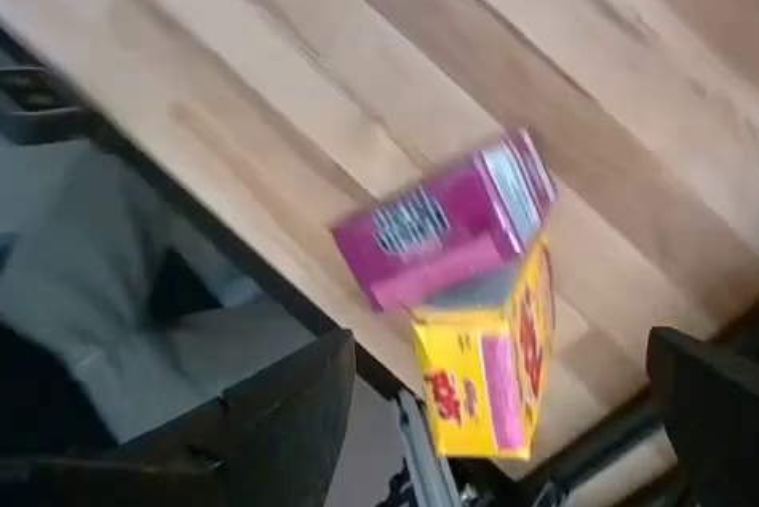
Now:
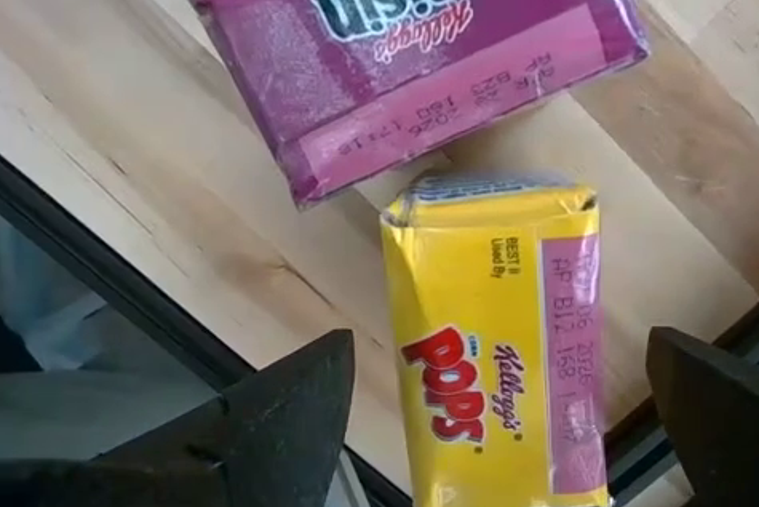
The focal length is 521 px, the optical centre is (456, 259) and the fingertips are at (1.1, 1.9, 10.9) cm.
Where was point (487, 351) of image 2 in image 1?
[460, 381]
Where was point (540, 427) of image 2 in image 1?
[487, 418]
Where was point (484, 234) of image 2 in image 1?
[455, 330]
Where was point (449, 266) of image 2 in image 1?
[440, 343]
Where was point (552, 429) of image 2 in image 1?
[492, 420]
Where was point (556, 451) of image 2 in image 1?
[495, 430]
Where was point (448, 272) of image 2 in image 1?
[440, 345]
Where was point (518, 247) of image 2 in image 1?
[469, 337]
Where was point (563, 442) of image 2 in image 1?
[498, 426]
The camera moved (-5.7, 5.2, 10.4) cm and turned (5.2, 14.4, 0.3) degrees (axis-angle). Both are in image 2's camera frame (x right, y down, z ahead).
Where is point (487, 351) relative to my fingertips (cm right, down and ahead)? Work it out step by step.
Same point in image 1: (460, 381)
Lens distortion: small
Without the rotation = (460, 381) rotated by (-5.2, -14.4, -0.3) degrees = (326, 437)
Shift in x = 326 − 487 = -161 px
Pixels from centre = 326 − 456 = -130 px
Depth = (focal length × move right − pixels from centre × move ahead) / shift = (521 × (-5.7) − (-130) × 10.4) / (-161) = (-2969.7 − (-1352)) / (-161) = -1617.7 / (-161) = 10.0 cm
Right of the camera = (x − centre x) × depth / focal length = (487 − 456) × 10.0 / 521 = 0.6 cm
Down from the camera = (y − centre y) × depth / focal length = (351 − 259) × 10.0 / 521 = 1.8 cm
From the fingertips = (right, down, depth) − fingertips = (0.6, 1.8, 10.0) − (1.1, 1.9, 10.9) = (-0.5, -0.1, -0.9) cm
Between the fingers? yes
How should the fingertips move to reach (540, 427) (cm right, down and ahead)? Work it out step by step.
Same point in image 1: (487, 418)
Lens distortion: small
Without the rotation = (487, 418) rotated by (-5.2, -14.4, -0.3) degrees = (355, 475)
Shift in x = 355 − 540 = -185 px
Pixels from centre = 355 − 456 = -101 px
Depth = (focal length × move right − pixels from centre × move ahead) / shift = (521 × (-5.7) − (-101) × 10.4) / (-185) = (-2969.7 − (-1050.4)) / (-185) = -1919.3 / (-185) = 10.4 cm
Right of the camera = (x − centre x) × depth / focal length = (540 − 456) × 10.4 / 521 = 1.7 cm
Down from the camera = (y − centre y) × depth / focal length = (427 − 259) × 10.4 / 521 = 3.4 cm
From the fingertips = (right, down, depth) − fingertips = (1.7, 3.4, 10.4) − (1.1, 1.9, 10.9) = (0.6, 1.5, -0.5) cm
Between the fingers? maybe
